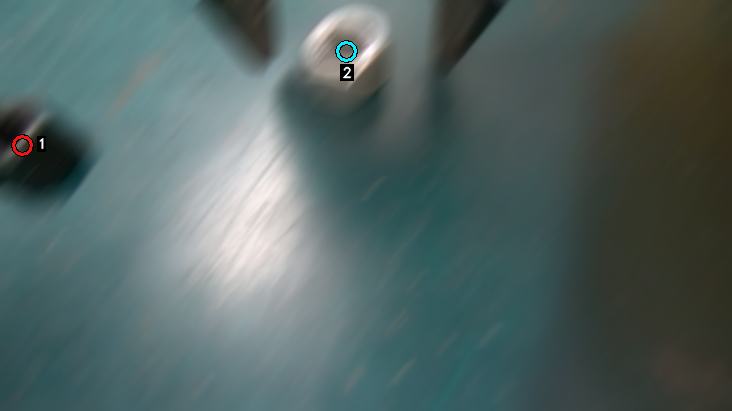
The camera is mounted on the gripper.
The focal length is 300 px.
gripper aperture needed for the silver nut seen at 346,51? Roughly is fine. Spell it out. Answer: twenty-three millimetres
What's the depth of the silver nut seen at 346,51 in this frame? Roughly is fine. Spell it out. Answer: ninety-four millimetres
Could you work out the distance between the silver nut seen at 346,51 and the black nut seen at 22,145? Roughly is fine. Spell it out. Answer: ninety-seven millimetres
